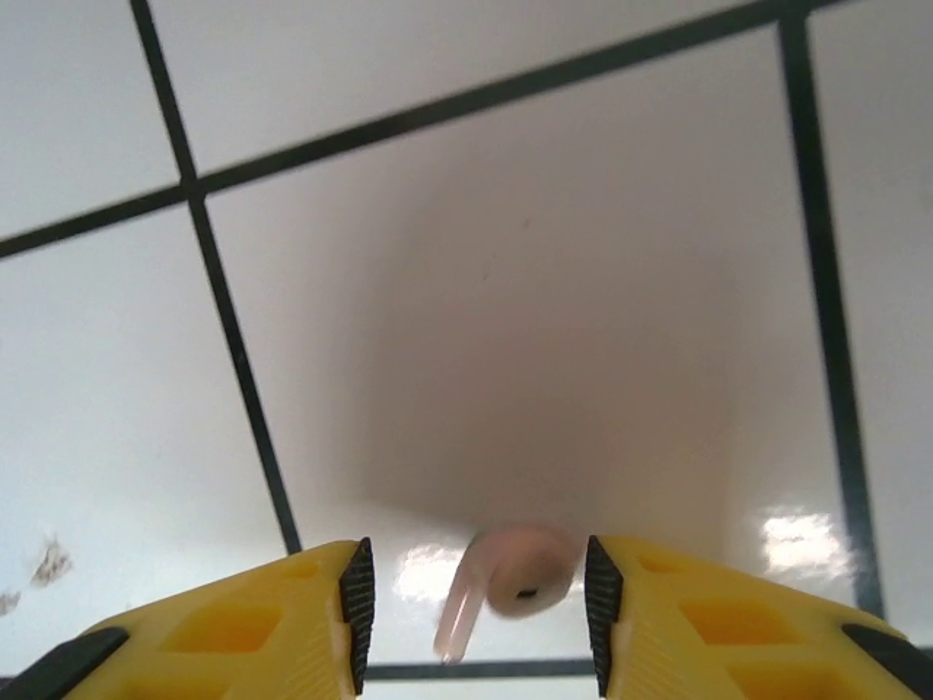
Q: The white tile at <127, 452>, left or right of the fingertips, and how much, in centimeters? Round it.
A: left: 7 centimeters
